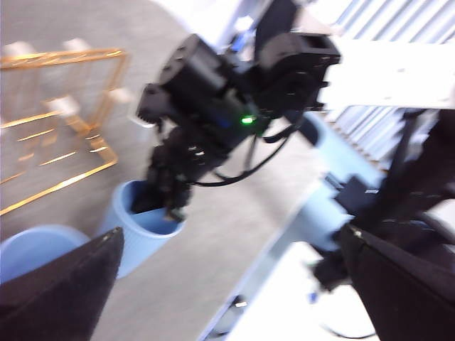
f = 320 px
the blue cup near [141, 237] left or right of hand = left
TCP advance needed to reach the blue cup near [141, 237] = 7.3 inches
